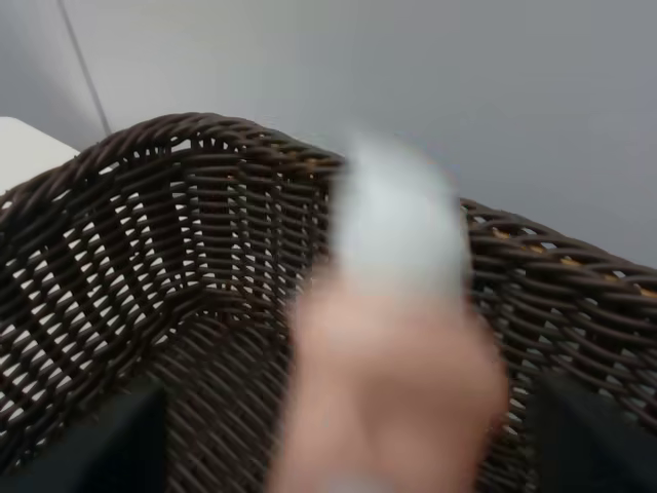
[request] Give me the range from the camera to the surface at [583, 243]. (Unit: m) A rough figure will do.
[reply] That's 0.22 m.
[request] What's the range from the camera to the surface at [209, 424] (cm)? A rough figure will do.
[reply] About 29 cm.
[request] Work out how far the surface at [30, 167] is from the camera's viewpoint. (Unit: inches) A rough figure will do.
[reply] It's 19 in away.
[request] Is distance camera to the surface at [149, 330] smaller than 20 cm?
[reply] No
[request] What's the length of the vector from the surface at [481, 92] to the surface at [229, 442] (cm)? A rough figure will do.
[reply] Just about 21 cm.
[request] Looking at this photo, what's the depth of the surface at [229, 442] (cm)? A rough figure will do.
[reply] That's 28 cm.
